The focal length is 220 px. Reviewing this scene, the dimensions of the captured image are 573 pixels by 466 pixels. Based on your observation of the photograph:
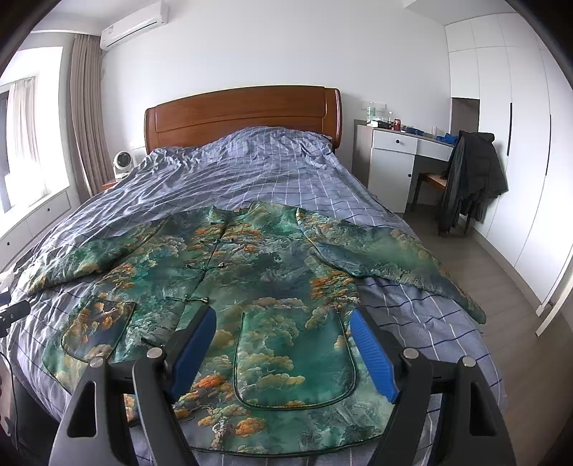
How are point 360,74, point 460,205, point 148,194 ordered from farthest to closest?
point 360,74 → point 460,205 → point 148,194

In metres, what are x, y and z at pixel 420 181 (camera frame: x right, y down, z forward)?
(1.293, -0.619, 1.705)

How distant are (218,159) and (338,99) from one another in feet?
3.68

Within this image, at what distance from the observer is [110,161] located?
75.00 inches

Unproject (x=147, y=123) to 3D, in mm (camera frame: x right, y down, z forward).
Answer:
(-1298, -1206, 1585)

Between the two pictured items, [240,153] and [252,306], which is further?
[240,153]

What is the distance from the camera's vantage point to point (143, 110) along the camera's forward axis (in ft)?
5.32

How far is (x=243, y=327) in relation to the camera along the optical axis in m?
0.28

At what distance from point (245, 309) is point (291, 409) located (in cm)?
15.9

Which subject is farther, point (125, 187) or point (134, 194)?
point (125, 187)

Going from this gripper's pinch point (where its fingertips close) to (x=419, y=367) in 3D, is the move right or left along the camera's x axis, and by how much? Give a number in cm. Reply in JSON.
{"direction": "right", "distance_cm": 4.9}

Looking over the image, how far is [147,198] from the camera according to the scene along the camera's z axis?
32.89 inches

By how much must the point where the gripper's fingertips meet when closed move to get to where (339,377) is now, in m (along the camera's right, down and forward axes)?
(0.064, 0.109, 0.083)

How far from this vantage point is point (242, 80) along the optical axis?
1540 millimetres

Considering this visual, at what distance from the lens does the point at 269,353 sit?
0.24 metres

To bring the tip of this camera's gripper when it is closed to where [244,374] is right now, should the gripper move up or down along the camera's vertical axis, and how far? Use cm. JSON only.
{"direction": "down", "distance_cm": 10.7}

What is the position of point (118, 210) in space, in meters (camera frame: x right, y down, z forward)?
(-0.703, -0.163, 0.747)

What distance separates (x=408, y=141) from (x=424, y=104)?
0.78 metres

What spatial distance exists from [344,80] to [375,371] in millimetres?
2177

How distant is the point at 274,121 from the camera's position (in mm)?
1632

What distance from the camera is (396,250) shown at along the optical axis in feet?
1.37

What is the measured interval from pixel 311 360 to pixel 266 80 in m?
2.09

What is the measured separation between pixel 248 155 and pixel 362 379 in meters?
1.43

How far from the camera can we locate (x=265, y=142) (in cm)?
141.0

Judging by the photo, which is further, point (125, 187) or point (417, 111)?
point (417, 111)

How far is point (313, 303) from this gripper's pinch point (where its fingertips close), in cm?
20.1

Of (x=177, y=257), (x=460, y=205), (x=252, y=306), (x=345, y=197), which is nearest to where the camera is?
(x=252, y=306)
